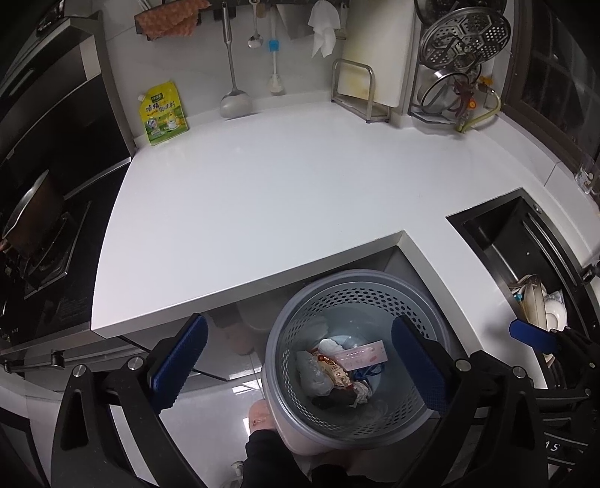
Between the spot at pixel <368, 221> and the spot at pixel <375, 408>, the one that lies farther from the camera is the spot at pixel <375, 408>.
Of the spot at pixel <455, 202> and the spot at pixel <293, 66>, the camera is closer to the spot at pixel <455, 202>.
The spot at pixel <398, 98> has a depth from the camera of 42.5cm.
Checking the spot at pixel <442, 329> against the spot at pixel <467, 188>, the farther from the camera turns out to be the spot at pixel <467, 188>.
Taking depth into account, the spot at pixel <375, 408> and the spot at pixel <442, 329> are 24.7cm apart.
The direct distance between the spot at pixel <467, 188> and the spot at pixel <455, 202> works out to 8.4cm.
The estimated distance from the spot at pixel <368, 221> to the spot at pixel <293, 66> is 58.6cm.
